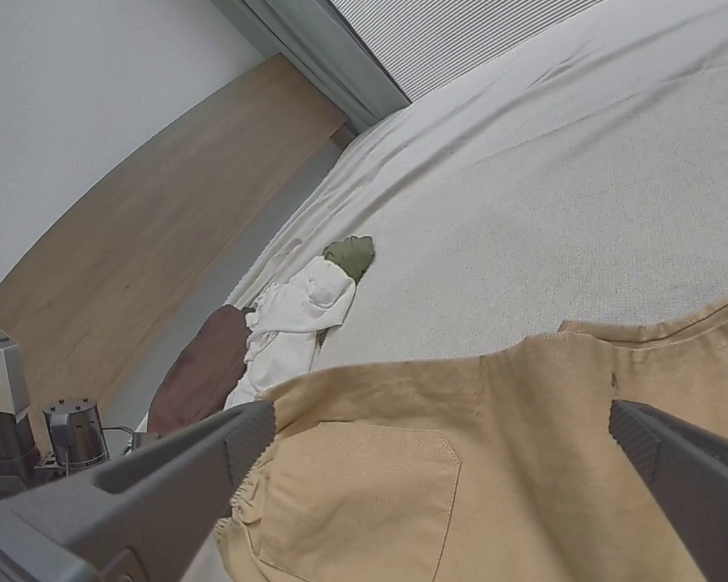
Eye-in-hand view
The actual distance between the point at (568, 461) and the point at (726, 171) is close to 23.1 cm.
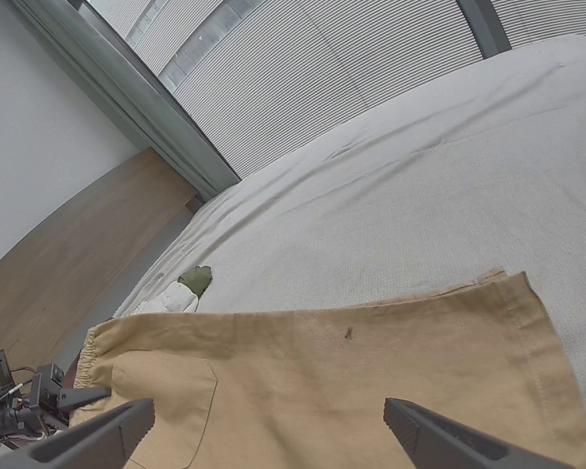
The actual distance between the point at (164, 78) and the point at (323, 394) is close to 155.4 cm.
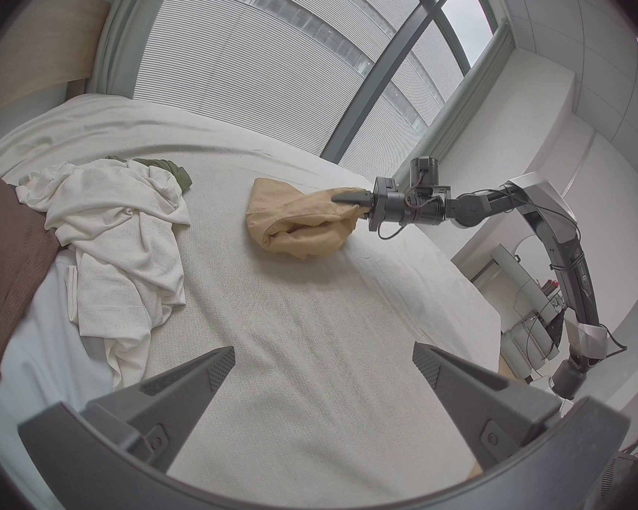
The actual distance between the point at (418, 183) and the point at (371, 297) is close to 22.5 cm.
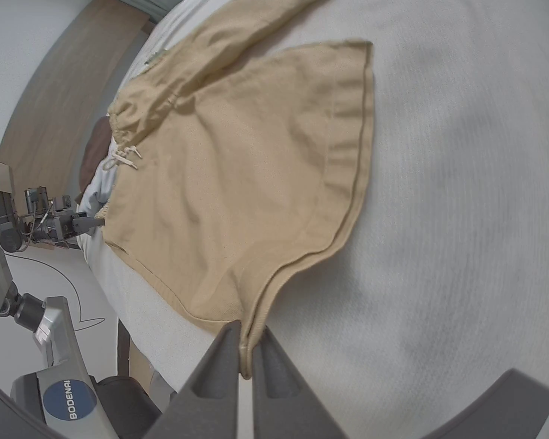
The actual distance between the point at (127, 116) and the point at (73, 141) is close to 71.2 cm.
